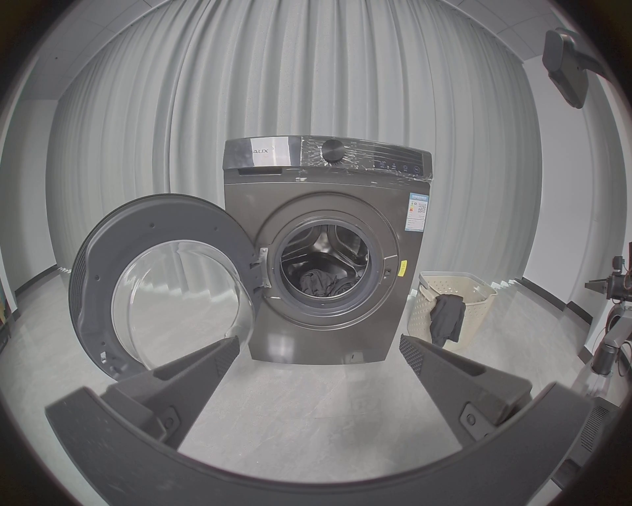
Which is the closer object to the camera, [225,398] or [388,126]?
[225,398]

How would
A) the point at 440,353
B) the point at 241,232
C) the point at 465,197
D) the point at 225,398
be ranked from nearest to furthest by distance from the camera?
the point at 440,353, the point at 241,232, the point at 225,398, the point at 465,197

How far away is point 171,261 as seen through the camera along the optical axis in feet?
0.866

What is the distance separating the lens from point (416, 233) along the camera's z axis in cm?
47.5

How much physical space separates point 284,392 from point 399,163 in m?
0.872

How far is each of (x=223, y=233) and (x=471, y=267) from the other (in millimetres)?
1746

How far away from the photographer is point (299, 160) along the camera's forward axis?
1.320 feet

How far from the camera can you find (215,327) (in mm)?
375

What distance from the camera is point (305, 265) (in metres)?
0.841

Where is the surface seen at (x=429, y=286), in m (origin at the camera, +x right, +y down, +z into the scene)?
(0.509, 0.152, 0.673)

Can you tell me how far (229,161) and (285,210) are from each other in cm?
20.6

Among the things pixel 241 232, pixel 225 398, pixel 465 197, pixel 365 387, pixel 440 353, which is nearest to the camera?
pixel 440 353

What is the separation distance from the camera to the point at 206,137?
0.796 m

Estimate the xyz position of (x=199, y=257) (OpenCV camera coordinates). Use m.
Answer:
(-0.243, 0.012, 0.317)

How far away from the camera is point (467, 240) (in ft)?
3.569

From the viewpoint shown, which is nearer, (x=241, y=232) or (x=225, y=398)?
(x=241, y=232)

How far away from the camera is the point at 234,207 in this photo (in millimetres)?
450

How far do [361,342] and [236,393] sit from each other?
0.535m

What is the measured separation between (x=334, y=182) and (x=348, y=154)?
0.083 metres

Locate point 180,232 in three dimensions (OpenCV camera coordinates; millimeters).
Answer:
(-256, -37, 270)

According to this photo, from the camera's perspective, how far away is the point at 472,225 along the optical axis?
41.22 inches

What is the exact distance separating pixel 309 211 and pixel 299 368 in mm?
648

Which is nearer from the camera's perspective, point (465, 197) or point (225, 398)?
point (225, 398)
